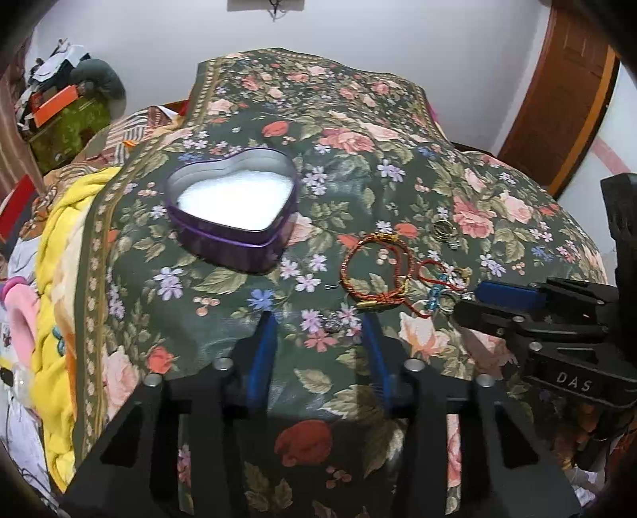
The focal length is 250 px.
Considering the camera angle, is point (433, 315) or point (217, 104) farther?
point (217, 104)

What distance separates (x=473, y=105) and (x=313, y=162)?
2042mm

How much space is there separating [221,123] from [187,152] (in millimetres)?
65

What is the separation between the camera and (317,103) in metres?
0.47

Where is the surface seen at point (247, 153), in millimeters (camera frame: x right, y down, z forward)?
(-58, -84, 181)

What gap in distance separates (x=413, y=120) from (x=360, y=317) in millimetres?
716

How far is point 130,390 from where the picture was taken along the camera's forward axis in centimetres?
10.3

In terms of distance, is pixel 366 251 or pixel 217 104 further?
pixel 217 104

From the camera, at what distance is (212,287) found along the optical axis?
137mm

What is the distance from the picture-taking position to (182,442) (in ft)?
0.26

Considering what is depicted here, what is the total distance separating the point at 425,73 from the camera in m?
1.19

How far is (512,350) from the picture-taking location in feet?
0.29

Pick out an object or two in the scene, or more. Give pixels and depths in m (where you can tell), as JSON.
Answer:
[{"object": "purple heart-shaped tin", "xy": [239, 243], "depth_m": 0.131}, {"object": "floral bedspread", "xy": [358, 132], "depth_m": 0.256}, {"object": "wooden door", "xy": [565, 92]}, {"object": "yellow blanket", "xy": [60, 247]}, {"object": "red-and-gold braided bracelet", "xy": [376, 265]}]

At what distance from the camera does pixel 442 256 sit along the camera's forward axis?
18.5 cm

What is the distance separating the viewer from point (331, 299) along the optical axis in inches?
5.72

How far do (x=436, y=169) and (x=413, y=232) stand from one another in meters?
0.10

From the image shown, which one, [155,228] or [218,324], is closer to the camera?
[218,324]

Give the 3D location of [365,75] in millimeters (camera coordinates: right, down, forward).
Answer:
(147, -571, 610)
